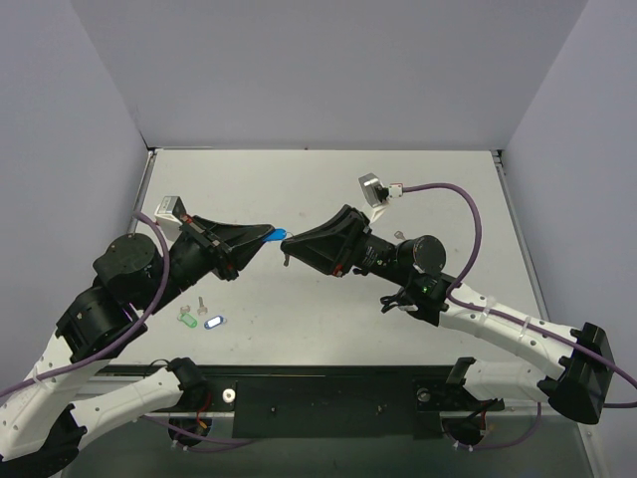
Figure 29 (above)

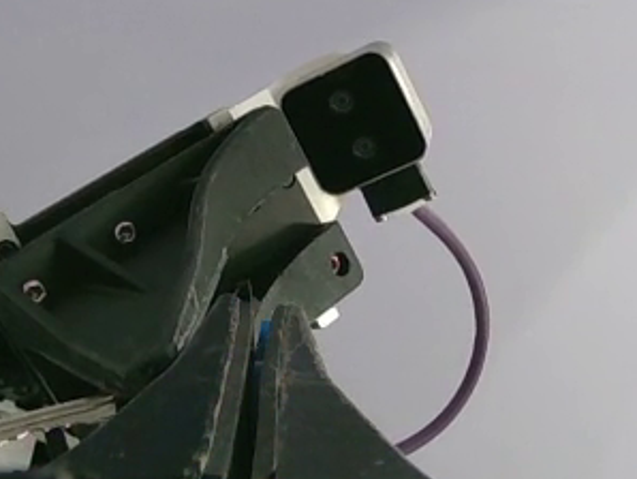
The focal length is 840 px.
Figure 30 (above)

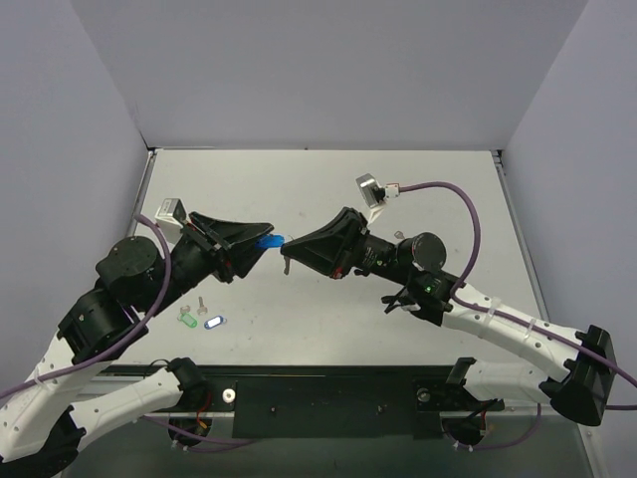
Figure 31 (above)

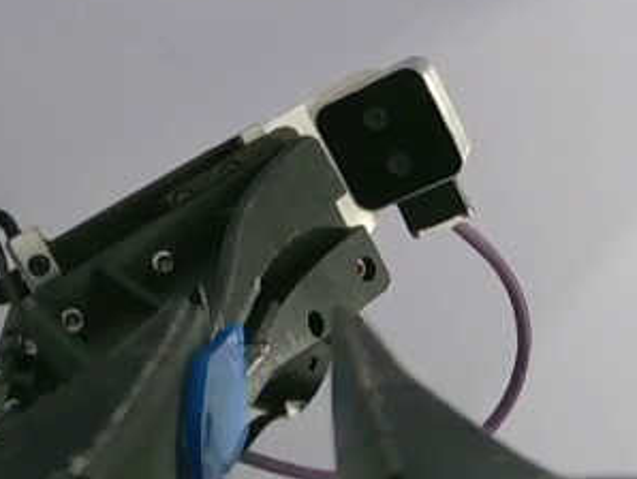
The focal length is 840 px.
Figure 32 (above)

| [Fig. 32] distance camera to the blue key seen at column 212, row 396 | 134 millimeters |
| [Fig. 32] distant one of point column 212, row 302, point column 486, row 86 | point column 486, row 86 |
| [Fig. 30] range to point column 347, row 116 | 286 millimeters |
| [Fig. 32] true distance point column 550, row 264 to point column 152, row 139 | 414 millimeters |
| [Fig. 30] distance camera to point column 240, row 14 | 811 millimeters |
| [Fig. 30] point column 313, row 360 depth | 111 millimeters |
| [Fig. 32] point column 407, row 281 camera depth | 830 millimeters |
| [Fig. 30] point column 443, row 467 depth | 865 millimeters |
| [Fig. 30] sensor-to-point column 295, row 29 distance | 816 millimeters |
